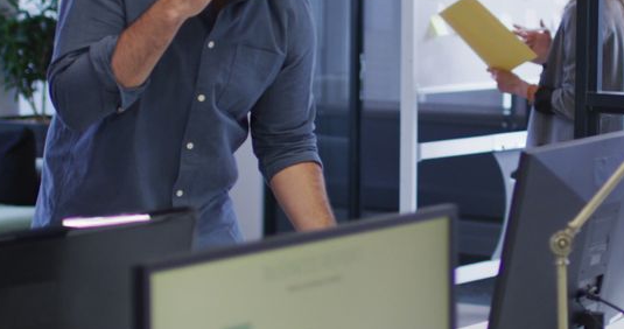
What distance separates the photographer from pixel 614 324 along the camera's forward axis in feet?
8.75

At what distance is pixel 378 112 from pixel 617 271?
4458 mm

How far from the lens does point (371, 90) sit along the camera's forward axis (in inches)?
260

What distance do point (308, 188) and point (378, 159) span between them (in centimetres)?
403

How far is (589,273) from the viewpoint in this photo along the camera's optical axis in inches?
82.7

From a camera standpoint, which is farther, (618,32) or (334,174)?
(334,174)

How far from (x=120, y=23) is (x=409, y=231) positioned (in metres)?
1.26

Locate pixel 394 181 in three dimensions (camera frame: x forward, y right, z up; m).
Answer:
(6.70, 0.39, -0.08)

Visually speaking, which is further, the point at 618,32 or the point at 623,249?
the point at 618,32

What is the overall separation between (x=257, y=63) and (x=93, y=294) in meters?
1.15

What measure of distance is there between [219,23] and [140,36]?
0.77ft

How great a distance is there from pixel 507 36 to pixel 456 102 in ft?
5.59

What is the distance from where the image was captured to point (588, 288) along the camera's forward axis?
6.92ft

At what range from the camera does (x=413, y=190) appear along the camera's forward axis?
503 centimetres

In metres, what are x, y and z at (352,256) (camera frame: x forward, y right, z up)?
(1.33, 0.04, -0.09)

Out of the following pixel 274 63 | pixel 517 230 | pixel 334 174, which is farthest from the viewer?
pixel 334 174

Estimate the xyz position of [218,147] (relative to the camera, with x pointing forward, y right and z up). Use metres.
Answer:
(2.55, -0.17, 0.03)

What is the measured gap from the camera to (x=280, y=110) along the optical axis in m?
2.69

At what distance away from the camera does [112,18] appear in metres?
2.50

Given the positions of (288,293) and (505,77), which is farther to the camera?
(505,77)

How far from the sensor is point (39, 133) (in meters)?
6.47

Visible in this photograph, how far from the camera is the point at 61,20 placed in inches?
98.9

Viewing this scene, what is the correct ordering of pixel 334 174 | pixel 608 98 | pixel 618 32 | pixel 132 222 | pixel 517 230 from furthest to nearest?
pixel 334 174, pixel 618 32, pixel 608 98, pixel 517 230, pixel 132 222
